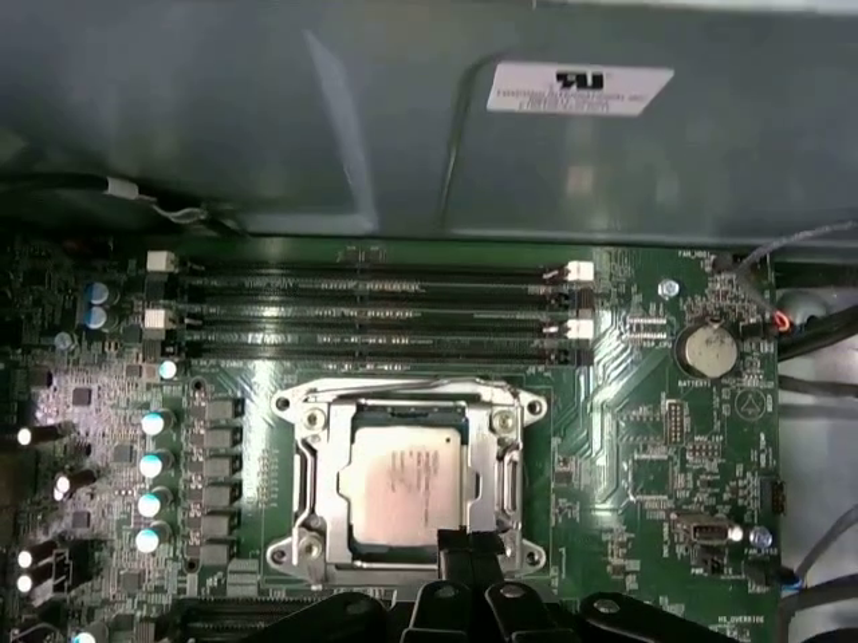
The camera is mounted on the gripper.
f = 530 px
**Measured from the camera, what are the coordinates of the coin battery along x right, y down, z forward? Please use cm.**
(10.5, 0.9, 19.8)

